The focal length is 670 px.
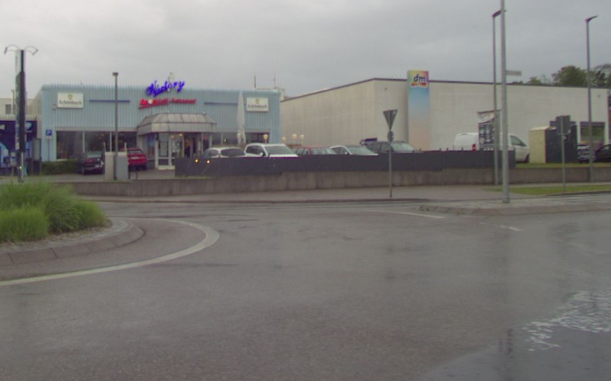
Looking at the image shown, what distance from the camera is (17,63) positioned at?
29422mm

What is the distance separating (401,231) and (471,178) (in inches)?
877

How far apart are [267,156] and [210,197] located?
5.70m

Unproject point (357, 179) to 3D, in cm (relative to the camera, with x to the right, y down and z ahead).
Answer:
(234, -53, 3203)

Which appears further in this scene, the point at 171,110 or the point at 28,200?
the point at 171,110

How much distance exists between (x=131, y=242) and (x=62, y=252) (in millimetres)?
1528

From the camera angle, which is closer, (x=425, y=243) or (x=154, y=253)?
(x=154, y=253)

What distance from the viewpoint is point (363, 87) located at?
52431 millimetres

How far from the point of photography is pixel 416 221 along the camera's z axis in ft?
49.7

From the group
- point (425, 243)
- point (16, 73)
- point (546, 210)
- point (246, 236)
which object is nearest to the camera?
point (425, 243)

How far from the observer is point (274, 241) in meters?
11.8

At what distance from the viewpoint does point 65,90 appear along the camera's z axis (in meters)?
44.8

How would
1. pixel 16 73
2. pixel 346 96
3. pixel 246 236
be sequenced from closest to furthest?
1. pixel 246 236
2. pixel 16 73
3. pixel 346 96

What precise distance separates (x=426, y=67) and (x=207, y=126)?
18.0 m

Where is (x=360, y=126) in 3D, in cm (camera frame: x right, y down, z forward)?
(409, -486, 5308)

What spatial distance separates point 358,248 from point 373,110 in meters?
41.5

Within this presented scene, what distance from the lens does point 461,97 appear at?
54.9m

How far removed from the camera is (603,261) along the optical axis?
1012 cm

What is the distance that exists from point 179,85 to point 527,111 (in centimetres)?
2849

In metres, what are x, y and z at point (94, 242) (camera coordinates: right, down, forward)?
(-3.51, 0.87, 10.79)

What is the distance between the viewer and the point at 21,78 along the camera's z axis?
29370 mm

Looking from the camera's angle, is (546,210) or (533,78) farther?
(533,78)

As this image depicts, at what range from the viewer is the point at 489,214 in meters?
16.4
